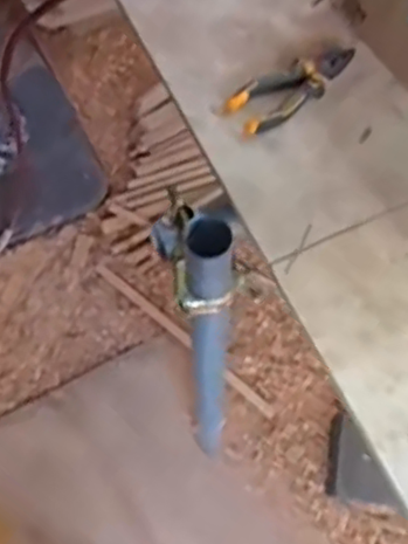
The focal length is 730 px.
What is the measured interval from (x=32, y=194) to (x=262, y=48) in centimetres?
94.6

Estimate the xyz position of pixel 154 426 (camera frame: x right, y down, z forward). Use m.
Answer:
(-0.100, 0.312, 1.472)

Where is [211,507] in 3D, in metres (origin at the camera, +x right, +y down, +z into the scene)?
(0.013, 0.456, 1.425)

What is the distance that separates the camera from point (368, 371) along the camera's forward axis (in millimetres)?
707

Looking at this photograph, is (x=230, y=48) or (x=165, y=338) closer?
(x=230, y=48)

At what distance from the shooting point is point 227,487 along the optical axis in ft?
4.72

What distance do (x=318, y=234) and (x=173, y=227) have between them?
15.5cm

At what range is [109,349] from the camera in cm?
151.5

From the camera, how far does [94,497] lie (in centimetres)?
142.0

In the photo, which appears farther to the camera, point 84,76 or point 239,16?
point 84,76

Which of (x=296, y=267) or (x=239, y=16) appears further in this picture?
(x=239, y=16)

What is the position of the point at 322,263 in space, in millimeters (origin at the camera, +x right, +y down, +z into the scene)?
(117, -8, 736)

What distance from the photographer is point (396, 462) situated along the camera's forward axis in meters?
0.68

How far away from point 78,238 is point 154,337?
0.28 metres

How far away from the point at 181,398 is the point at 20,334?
36.6 cm

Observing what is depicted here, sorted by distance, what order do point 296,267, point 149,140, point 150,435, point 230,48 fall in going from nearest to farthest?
point 296,267 → point 230,48 → point 150,435 → point 149,140

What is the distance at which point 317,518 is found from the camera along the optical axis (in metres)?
1.44

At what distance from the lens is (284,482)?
146.0 centimetres

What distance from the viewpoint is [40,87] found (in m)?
1.68

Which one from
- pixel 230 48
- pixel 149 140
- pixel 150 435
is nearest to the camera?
pixel 230 48

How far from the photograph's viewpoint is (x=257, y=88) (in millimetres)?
783

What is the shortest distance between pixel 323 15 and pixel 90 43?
39.80 inches

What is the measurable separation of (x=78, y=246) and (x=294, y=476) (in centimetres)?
66.2
